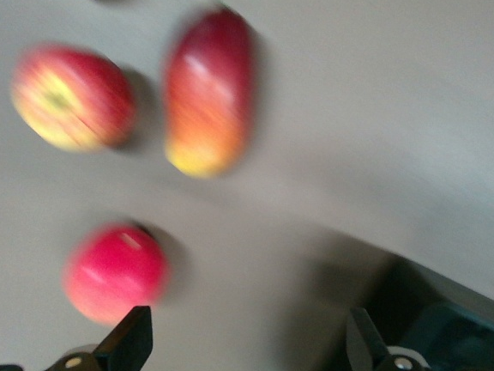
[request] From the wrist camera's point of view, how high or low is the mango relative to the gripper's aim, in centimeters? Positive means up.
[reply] +13
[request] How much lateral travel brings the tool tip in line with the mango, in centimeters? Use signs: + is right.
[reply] -3
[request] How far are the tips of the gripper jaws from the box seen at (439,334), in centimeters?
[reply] 25
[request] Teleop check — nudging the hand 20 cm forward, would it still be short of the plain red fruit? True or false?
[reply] False
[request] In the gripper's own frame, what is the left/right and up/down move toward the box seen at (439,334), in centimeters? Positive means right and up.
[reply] (+18, -8)
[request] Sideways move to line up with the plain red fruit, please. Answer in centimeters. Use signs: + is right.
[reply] -11
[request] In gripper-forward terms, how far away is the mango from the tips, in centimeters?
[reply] 7
